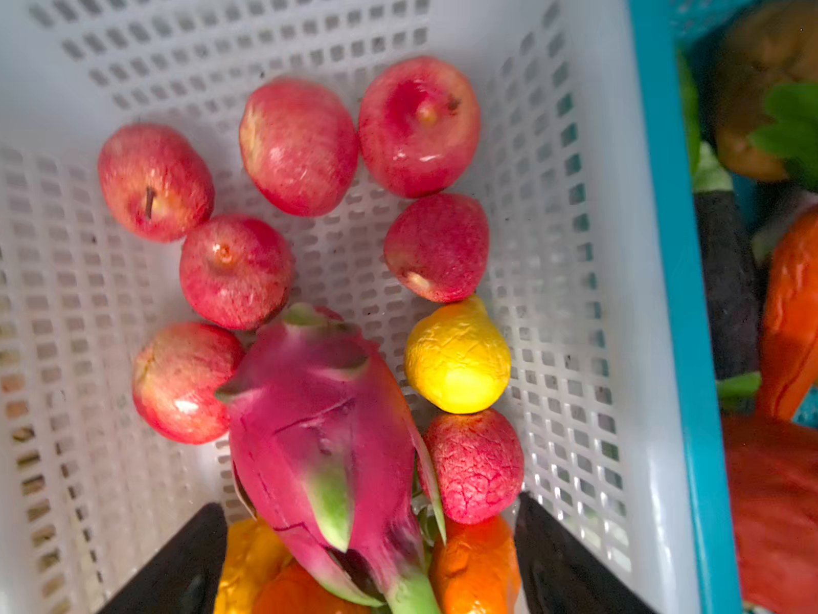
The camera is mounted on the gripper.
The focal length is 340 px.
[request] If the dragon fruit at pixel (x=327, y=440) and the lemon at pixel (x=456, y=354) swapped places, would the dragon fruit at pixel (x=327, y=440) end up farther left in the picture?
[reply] No
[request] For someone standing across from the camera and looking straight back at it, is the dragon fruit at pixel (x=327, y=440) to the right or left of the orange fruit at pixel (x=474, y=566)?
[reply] Right
